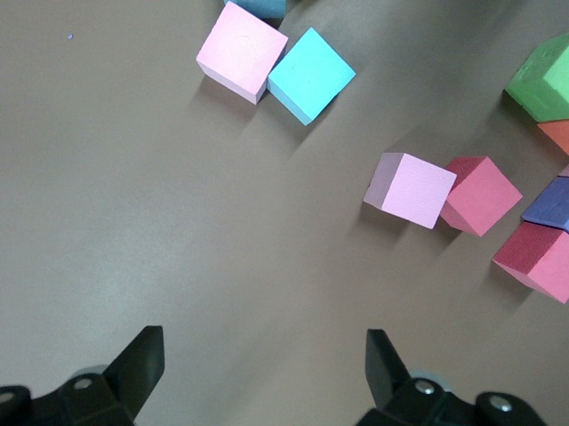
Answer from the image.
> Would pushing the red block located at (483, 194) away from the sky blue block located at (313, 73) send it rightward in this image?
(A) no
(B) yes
(B) yes
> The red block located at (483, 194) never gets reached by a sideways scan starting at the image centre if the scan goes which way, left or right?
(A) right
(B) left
(B) left
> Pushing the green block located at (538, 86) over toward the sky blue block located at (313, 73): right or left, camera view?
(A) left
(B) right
(A) left
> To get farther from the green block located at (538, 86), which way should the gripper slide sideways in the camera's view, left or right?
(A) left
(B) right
(A) left
